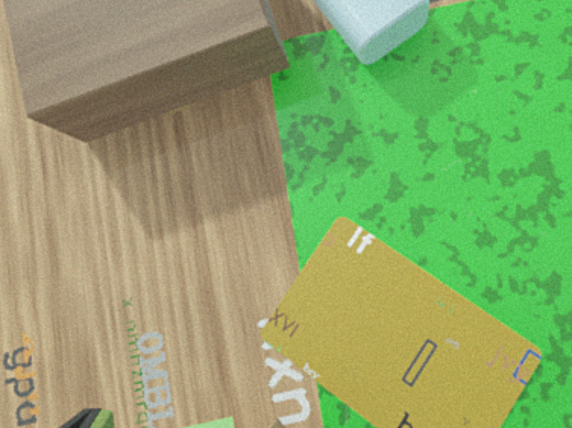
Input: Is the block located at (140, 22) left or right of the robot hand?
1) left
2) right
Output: 1
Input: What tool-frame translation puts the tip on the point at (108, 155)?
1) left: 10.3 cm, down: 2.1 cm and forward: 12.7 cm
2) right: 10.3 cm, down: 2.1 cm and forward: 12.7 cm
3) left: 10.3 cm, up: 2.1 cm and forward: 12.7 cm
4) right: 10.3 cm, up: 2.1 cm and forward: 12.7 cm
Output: 3
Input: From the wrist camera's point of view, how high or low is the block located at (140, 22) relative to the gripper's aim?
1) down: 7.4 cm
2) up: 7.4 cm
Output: 2
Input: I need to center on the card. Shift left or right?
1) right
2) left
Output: 1
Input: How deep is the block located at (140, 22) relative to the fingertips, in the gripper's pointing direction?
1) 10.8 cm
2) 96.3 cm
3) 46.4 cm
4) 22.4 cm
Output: 1
